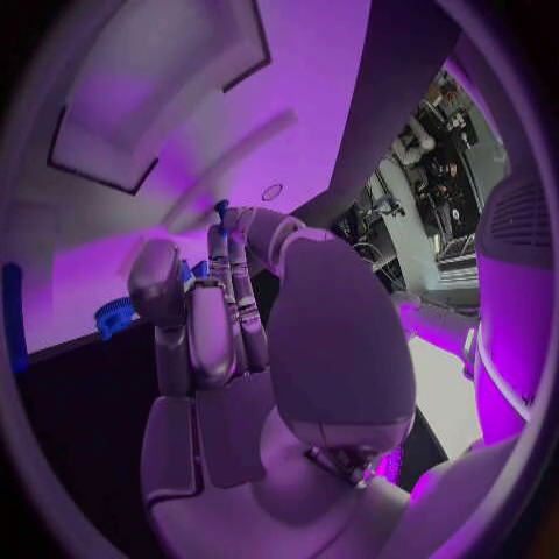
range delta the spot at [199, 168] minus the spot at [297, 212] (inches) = -6.9
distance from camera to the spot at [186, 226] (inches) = 4.5
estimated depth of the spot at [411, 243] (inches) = 79.6
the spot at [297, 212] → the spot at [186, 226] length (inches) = 7.2
